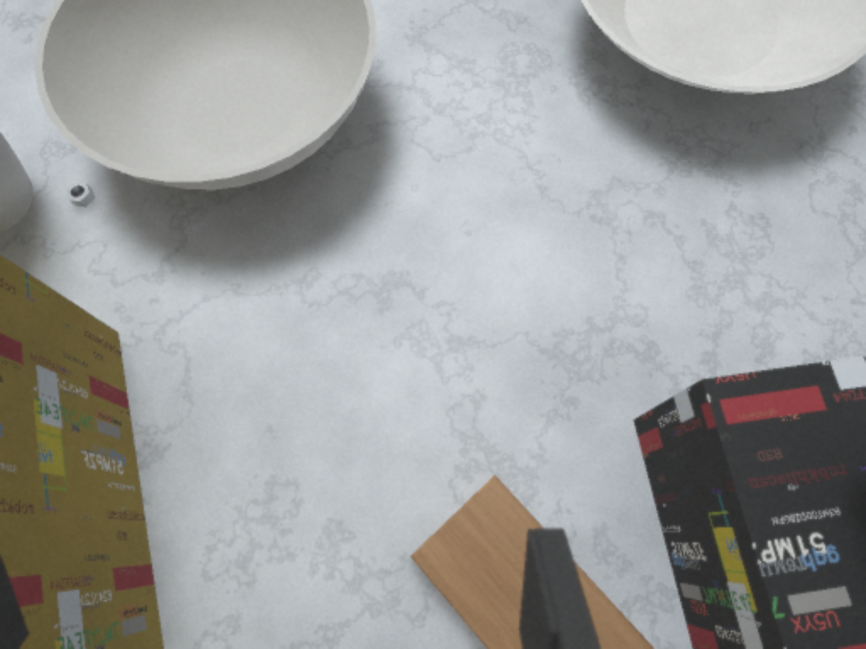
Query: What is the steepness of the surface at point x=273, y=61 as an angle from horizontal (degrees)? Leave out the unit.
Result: 4
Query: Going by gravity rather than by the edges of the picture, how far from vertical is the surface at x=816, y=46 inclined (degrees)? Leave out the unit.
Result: 50
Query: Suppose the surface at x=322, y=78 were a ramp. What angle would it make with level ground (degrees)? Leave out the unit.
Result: 37
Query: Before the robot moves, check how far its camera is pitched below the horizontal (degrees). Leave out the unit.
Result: 70
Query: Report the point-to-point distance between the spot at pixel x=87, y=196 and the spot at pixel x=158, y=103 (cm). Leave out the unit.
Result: 5.7
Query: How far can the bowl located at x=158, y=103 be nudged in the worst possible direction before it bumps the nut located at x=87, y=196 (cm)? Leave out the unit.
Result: 2.5
